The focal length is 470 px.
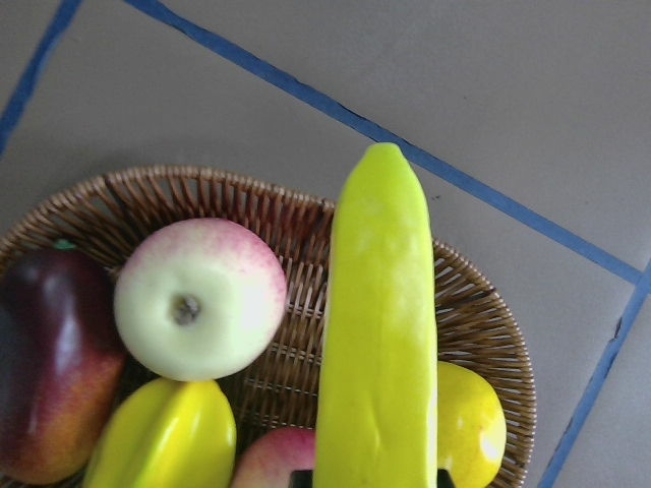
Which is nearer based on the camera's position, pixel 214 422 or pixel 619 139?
pixel 214 422

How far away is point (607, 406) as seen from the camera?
12.71 inches

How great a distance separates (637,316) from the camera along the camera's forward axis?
32.2 cm

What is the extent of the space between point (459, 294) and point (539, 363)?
94 mm

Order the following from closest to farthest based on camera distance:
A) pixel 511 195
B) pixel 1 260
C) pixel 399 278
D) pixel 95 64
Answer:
pixel 399 278
pixel 1 260
pixel 95 64
pixel 511 195

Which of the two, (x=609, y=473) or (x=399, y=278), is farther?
(x=609, y=473)

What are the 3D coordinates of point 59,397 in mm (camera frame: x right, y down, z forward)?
(-122, 70, 214)

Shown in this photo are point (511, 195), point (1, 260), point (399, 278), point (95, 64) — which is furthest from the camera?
point (511, 195)

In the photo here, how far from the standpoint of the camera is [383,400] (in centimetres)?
11.6

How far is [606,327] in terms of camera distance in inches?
12.57

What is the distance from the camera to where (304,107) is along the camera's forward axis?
0.943 feet

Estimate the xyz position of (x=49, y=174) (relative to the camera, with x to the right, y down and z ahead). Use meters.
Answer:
(-0.161, -0.039, 0.272)

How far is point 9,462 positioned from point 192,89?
0.21 m

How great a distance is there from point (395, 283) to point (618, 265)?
265mm

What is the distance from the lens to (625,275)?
1.047ft

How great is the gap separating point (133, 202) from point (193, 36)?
4.22 inches

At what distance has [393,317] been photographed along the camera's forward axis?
0.398ft

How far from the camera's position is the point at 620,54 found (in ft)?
1.02

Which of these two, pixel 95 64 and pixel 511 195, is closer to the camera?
pixel 95 64

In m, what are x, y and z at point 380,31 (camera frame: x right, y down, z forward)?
(0.033, -0.131, 0.291)

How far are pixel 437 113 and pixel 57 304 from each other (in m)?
0.24

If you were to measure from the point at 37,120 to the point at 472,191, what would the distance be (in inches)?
10.44

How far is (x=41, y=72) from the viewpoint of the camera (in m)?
0.27
